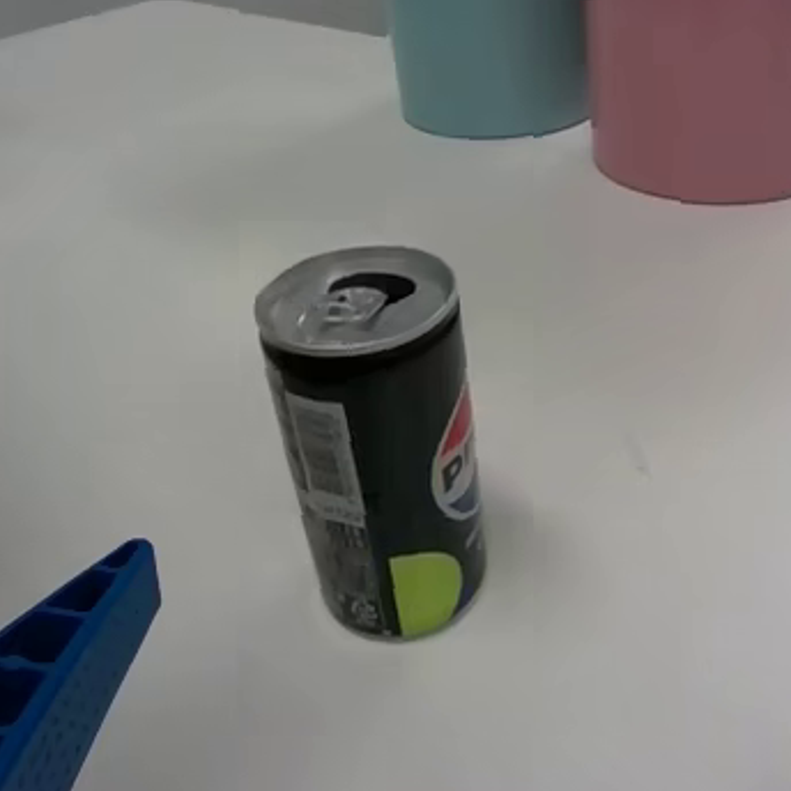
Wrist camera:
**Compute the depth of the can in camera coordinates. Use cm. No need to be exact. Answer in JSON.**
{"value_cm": 23}

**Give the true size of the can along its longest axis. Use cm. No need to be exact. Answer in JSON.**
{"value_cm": 11}

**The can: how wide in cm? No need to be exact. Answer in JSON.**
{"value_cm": 5}

